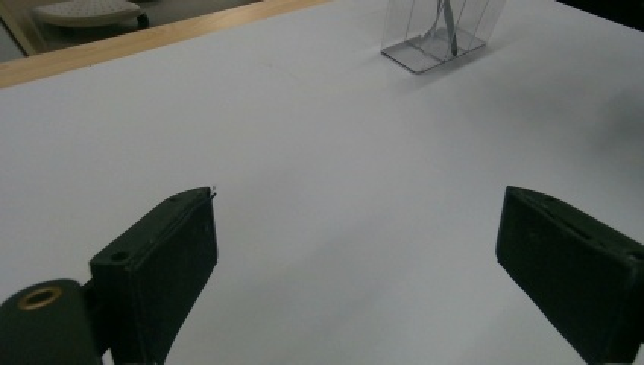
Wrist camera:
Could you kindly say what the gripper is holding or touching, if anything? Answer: Nothing
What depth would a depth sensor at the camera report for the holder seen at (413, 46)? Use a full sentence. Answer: The holder seen at (413, 46) has a depth from the camera of 33.3 cm.
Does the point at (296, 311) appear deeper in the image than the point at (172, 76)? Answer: no
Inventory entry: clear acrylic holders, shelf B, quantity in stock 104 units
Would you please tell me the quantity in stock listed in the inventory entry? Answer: The listed quantity in stock is 104 units.
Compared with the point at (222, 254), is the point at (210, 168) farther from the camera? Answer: yes
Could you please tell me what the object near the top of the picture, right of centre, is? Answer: A clear plastic container
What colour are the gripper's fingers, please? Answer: Black
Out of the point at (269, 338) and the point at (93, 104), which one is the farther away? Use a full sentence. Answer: Between the point at (269, 338) and the point at (93, 104), the more distant from the lens is the point at (93, 104).
